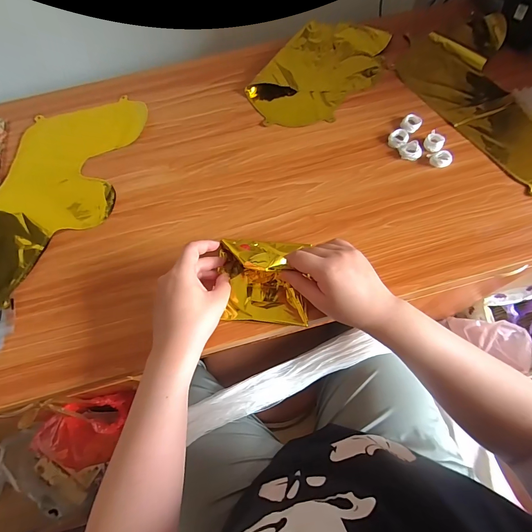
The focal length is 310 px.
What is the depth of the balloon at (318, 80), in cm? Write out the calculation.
Opposite edges: (264, 124), (370, 26)
True size ~ 26.1 cm
Size in the image = sqrt((370 - 264)**2 + (124 - 26)**2) = 144 px
Distance from the camera = focal length * true size / size in the image = 310 * 26.1 / 144 = 56.2 cm
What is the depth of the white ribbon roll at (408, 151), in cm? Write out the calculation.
Opposite edges: (400, 156), (421, 146)
True size ~ 3.5 cm
Size in the image = sqrt((421 - 400)**2 + (156 - 146)**2) = 23 px
Distance from the camera = focal length * true size / size in the image = 310 * 3.5 / 23 = 47.2 cm
